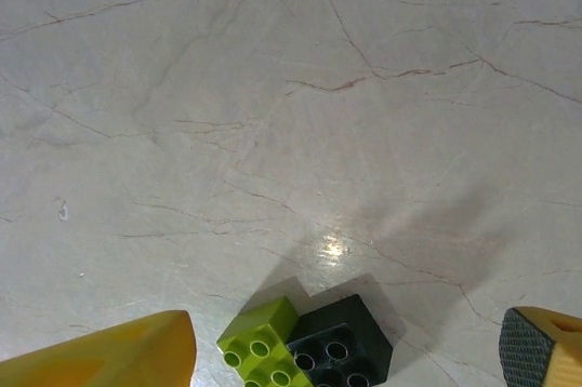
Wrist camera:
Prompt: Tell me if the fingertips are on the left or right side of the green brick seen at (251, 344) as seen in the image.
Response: right

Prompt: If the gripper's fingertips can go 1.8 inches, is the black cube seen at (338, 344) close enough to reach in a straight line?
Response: no

